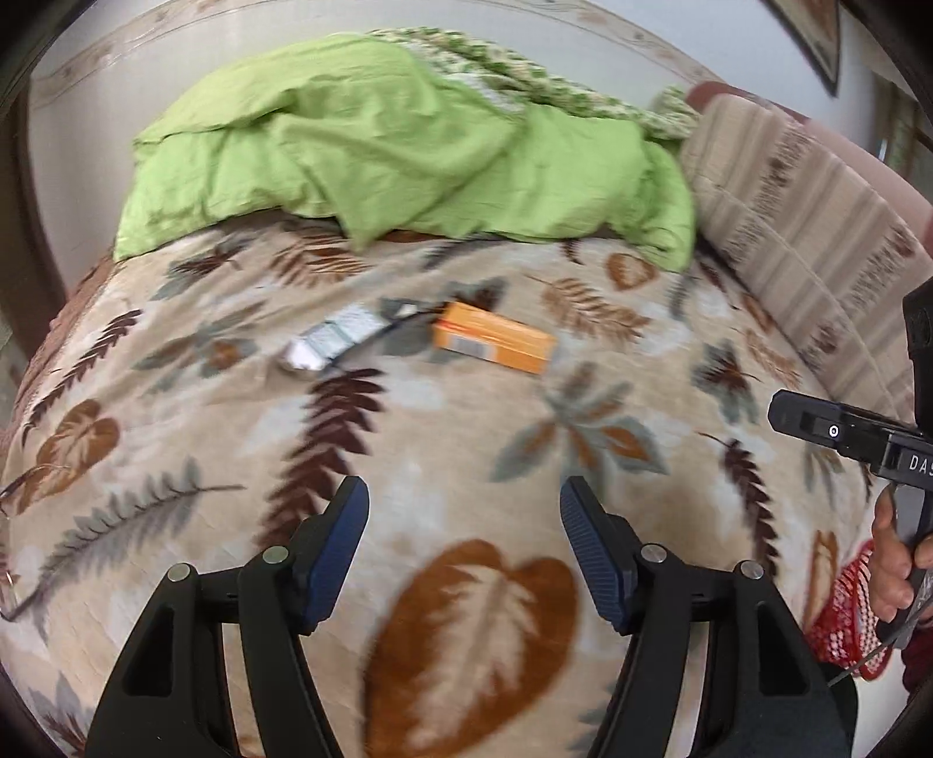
Figure out whether the leaf-patterned blanket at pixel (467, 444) or the crumpled green quilt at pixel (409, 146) is nearer the camera. Return JSON. -> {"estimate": "leaf-patterned blanket"}
What's the real length of the orange box, longest dimension in mm? Return JSON. -> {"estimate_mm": 108}
Out of the silver-white wrapper and the orange box, which is closer in? Return JSON. -> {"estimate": "silver-white wrapper"}
